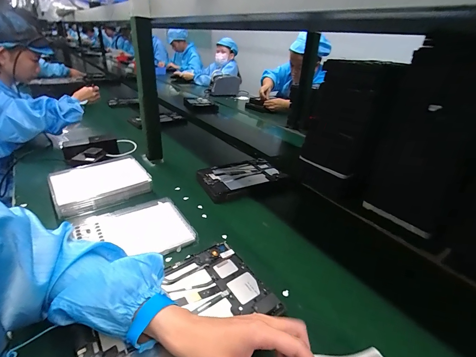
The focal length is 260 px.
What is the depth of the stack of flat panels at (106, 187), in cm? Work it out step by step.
Edges: (51, 198), (150, 174)
Actual span ≈ 26.6 cm
Span in the image = √((150 - 51)² + (198 - 174)²) = 102 px
Depth = focal length · actual span / span in the image = 260 · 26.6 / 102 = 67.8 cm
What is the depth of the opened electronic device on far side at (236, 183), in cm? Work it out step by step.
Edges: (205, 191), (287, 175)
Actual span ≈ 25.4 cm
Span in the image = √((287 - 205)² + (191 - 175)²) = 84 px
Depth = focal length · actual span / span in the image = 260 · 25.4 / 84 = 78.6 cm
